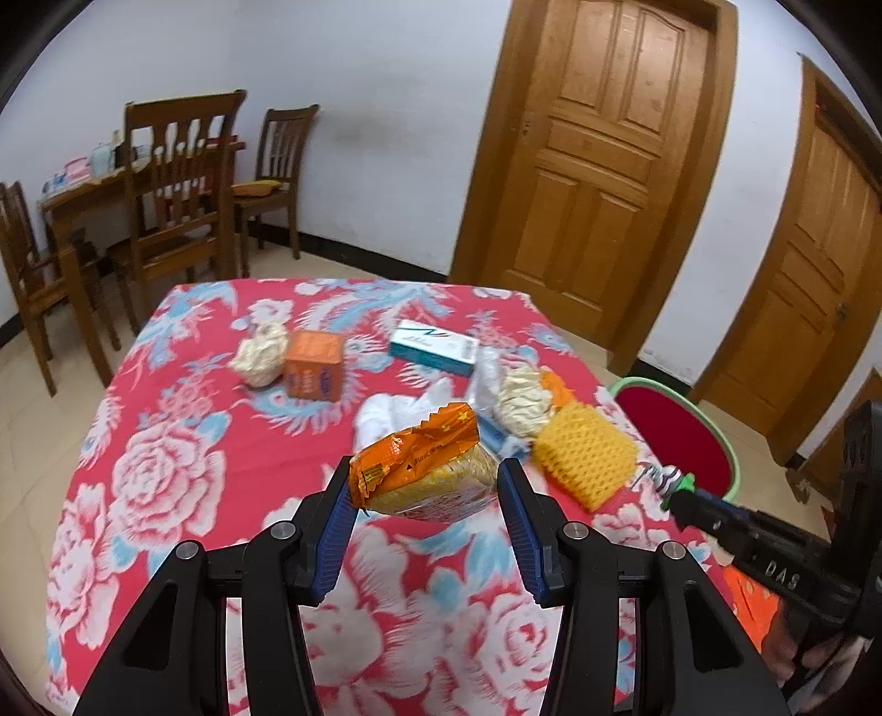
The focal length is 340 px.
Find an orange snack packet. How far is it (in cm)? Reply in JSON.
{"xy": [402, 458], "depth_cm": 10.1}
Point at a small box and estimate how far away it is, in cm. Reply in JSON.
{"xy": [433, 346], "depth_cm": 35.3}
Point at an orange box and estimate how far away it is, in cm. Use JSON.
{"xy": [313, 359], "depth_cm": 26.4}
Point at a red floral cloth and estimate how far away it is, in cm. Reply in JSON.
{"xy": [430, 622], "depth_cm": 16.7}
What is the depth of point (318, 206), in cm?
168.3
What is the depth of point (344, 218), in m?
1.68
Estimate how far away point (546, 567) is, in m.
0.07
